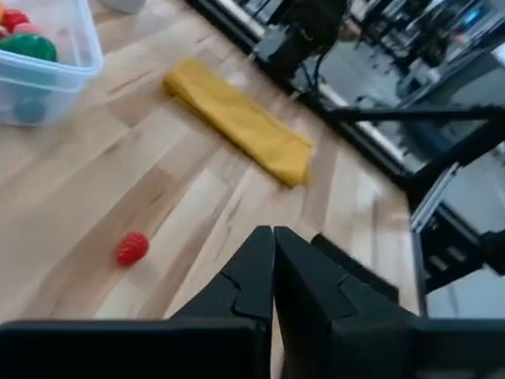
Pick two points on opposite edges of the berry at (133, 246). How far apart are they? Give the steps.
Physical span ≈ 3.1 cm
Endpoints: (117, 263), (145, 235)
Span in the image = sqrt((145 - 117)^2 + (263 - 235)^2) = 40 px
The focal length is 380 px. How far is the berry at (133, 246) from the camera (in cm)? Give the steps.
Distance from the camera = focal length * physical span / span in the image = 380 * 3.1 / 40 = 29.4 cm
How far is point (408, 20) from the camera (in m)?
1.904
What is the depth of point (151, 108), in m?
0.444
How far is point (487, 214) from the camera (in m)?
3.799
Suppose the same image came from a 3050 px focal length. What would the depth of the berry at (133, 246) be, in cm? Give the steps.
Distance from the camera = focal length * physical span / span in the image = 3050 * 3.1 / 40 = 236.4 cm
